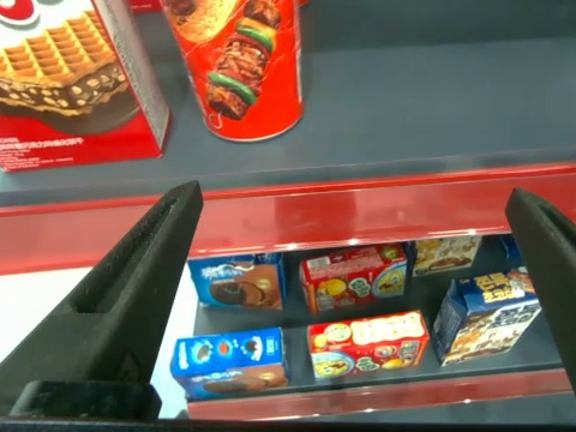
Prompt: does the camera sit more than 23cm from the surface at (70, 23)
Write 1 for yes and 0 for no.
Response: 0

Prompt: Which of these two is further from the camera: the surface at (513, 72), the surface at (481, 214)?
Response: The surface at (513, 72)

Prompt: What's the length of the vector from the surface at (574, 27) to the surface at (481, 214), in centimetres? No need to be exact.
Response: Approximately 23cm

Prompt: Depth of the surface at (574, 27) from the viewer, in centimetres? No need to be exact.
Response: Approximately 32cm

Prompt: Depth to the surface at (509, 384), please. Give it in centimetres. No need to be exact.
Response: Approximately 52cm

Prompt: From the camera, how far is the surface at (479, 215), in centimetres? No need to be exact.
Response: Approximately 22cm

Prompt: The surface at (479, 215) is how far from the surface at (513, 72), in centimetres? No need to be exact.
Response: Approximately 13cm

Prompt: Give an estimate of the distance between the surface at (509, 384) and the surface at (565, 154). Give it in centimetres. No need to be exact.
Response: Approximately 43cm

